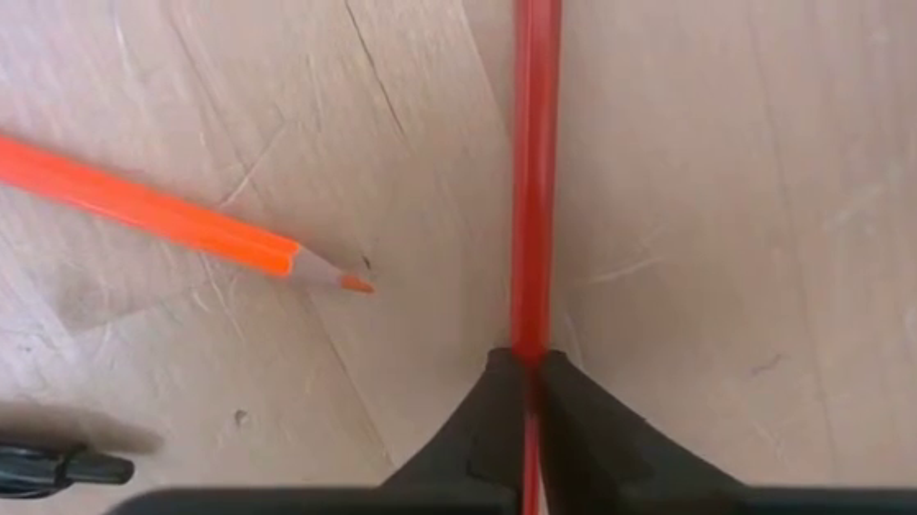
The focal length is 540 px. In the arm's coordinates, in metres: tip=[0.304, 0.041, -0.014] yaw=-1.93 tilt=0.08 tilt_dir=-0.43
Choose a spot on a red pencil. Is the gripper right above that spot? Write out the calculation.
Red pencil: pixel (533, 182)
Where the gripper would land: (533, 380)
Offset right in the image: about -0.002 m
Offset up in the image: about 0.040 m
Image right, in the arm's axes = (cos(yaw), sin(yaw)) = (cos(-1.93), sin(-1.93)) = (-0.352, -0.936)
Image up, in the arm's axes = (-sin(yaw), cos(yaw)) = (0.936, -0.352)
Move = offset right * image right + offset up * image up = -0.002 * (-0.352, -0.936) + 0.040 * (0.936, -0.352) = (0.038, -0.012) m
Goal = tip + move = (0.304, 0.041) + (0.038, -0.012) = (0.342, 0.029) m
Distance to move = sqrt(0.038^2 + (-0.012)^2) = 0.040 m
Lined up (within 0.02 m)? 0.040 >= 0.02, so no
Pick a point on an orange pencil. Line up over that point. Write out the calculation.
Orange pencil: pixel (150, 210)
Where the gripper would land: (533, 380)
Offset right in the image: about -0.069 m
Offset up in the image: about 0.036 m
Image right, in the arm's axes = (cos(yaw), sin(yaw)) = (cos(-1.93), sin(-1.93)) = (-0.352, -0.936)
Image up, in the arm's axes = (-sin(yaw), cos(yaw)) = (0.936, -0.352)
Move = offset right * image right + offset up * image up = -0.069 * (-0.352, -0.936) + 0.036 * (0.936, -0.352) = (0.058, 0.052) m
Goal = tip + move = (0.304, 0.041) + (0.058, 0.052) = (0.362, 0.093) m
Distance to move = sqrt(0.058^2 + 0.052^2) = 0.078 m
Lined up to begin with (within 0.02 m)? 0.078 >= 0.02, so no
